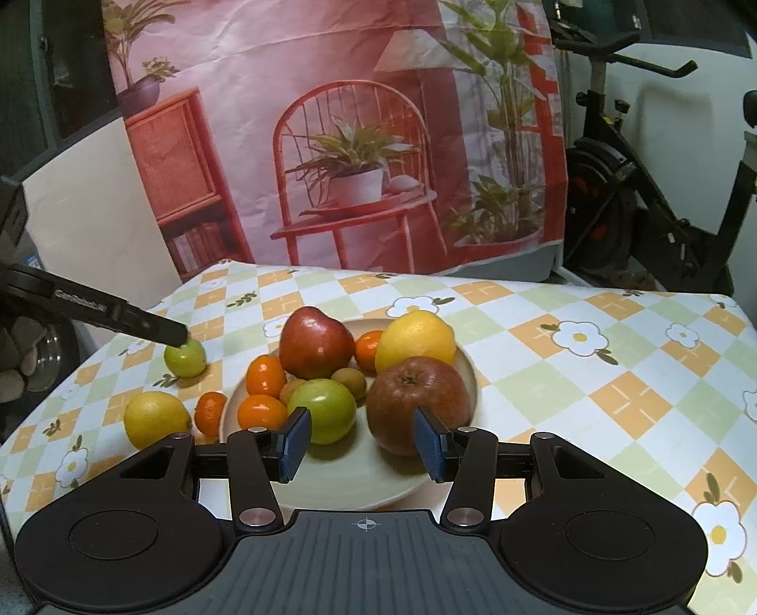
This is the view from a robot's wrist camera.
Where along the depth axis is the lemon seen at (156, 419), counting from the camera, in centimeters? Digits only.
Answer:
24.2
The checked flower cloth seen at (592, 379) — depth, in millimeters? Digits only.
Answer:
239
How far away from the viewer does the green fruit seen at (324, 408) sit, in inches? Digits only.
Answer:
8.8
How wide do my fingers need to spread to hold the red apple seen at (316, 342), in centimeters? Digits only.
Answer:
6.1
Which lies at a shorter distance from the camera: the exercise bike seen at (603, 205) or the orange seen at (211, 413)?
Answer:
orange
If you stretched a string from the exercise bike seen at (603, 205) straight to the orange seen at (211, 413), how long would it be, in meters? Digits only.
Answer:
1.219
